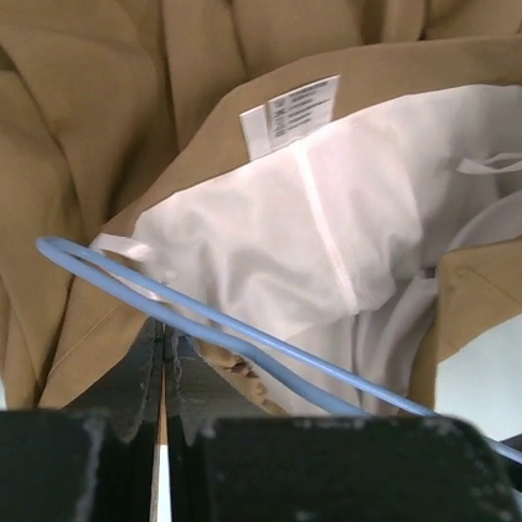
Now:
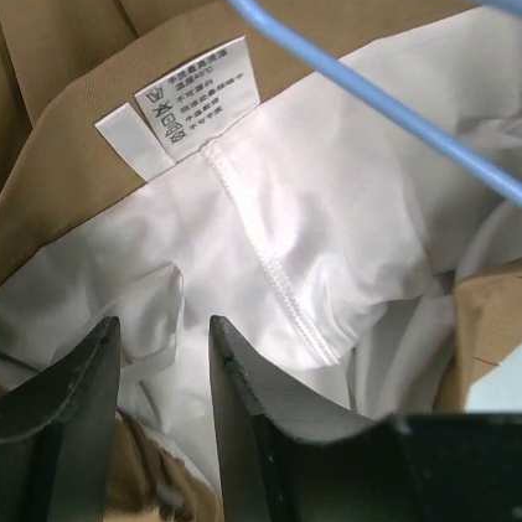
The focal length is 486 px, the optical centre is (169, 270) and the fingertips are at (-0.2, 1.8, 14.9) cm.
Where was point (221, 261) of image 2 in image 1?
[289, 224]
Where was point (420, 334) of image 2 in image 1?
[412, 303]
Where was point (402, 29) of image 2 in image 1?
[423, 90]
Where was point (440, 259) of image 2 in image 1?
[427, 255]
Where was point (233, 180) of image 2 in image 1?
[305, 169]
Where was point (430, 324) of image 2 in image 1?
[419, 295]
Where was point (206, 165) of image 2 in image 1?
[290, 156]
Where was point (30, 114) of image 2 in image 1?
[175, 105]
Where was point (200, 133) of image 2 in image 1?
[292, 133]
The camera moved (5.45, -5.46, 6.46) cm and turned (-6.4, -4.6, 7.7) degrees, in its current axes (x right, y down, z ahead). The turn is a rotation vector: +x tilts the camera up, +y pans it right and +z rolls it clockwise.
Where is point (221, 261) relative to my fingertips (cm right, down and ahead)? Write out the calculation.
Match in image 1: (289, 224)
Lens distortion: small
Without the rotation = (289, 224) rotated by (6.4, 4.6, -7.7) degrees = (323, 148)
Parallax in y = 148 - 261 = -113 px
Pixels from centre = 148 - 270 = -122 px
Depth = (focal length · move down - pixels from centre · move ahead) / parallax = (486 · (-5.46) - (-122) · 6.46) / (-113) = (-2653.56 - (-788.12)) / (-113) = -1865.44 / (-113) = 16.5 cm
Right of the camera = (x - centre x) · depth / focal length = (221 - 169) · 16.5 / 486 = 1.8 cm
Down from the camera = (y - centre y) · depth / focal length = (261 - 270) · 16.5 / 486 = -0.3 cm
From the fingertips = (right, down, depth) - fingertips = (1.8, -0.3, 16.5) - (-0.2, 1.8, 14.9) = (2.0, -2.1, 1.6) cm
Between the fingers? no
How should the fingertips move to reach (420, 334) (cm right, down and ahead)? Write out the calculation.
Match in image 1: (412, 303)
Lens distortion: small
Without the rotation = (412, 303) rotated by (6.4, 4.6, -7.7) degrees = (462, 212)
Parallax in y = 212 - 334 = -122 px
Pixels from centre = 212 - 270 = -58 px
Depth = (focal length · move down - pixels from centre · move ahead) / parallax = (486 · (-5.46) - (-58) · 6.46) / (-122) = (-2653.56 - (-374.68)) / (-122) = -2278.88 / (-122) = 18.7 cm
Right of the camera = (x - centre x) · depth / focal length = (420 - 169) · 18.7 / 486 = 9.7 cm
Down from the camera = (y - centre y) · depth / focal length = (334 - 270) · 18.7 / 486 = 2.5 cm
From the fingertips = (right, down, depth) - fingertips = (9.7, 2.5, 18.7) - (-0.2, 1.8, 14.9) = (9.9, 0.7, 3.8) cm
Between the fingers? no
